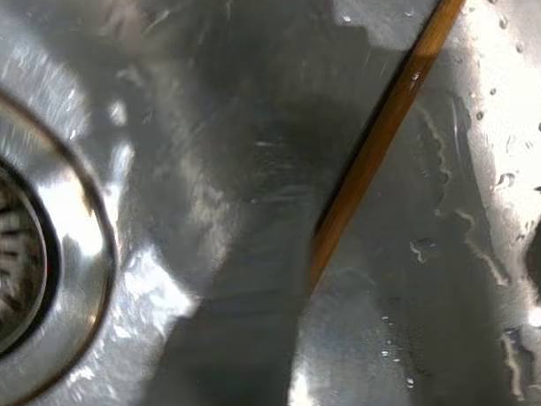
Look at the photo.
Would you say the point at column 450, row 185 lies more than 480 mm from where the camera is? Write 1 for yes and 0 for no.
0
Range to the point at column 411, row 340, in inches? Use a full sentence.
The point at column 411, row 340 has a depth from the camera of 8.2 in.
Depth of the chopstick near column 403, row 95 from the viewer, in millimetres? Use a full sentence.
The distance between the lens and the chopstick near column 403, row 95 is 190 mm.
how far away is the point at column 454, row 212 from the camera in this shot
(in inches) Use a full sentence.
The point at column 454, row 212 sits 7.8 in from the camera.
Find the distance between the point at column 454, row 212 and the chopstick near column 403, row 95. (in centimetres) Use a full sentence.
In the real scene, the point at column 454, row 212 and the chopstick near column 403, row 95 are separated by 4.6 cm, point to point.
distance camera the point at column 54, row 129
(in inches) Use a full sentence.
From the viewpoint of this photo, the point at column 54, row 129 is 7.5 in away.
